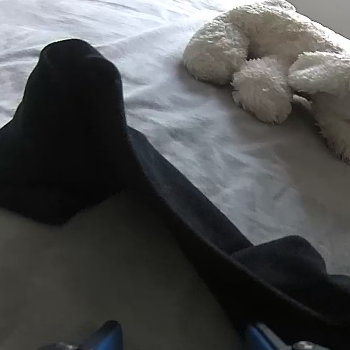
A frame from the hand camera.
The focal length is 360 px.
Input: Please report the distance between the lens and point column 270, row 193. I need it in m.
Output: about 0.274 metres
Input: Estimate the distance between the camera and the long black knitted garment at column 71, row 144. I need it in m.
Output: about 0.192 metres
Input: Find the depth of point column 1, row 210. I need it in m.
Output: about 0.189 metres
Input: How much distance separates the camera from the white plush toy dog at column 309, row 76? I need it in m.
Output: about 0.338 metres
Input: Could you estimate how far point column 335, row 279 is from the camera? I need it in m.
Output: about 0.177 metres
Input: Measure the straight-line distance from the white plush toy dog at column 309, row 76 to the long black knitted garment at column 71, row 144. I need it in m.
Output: about 0.253 metres
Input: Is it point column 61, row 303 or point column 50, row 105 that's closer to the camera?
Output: point column 61, row 303
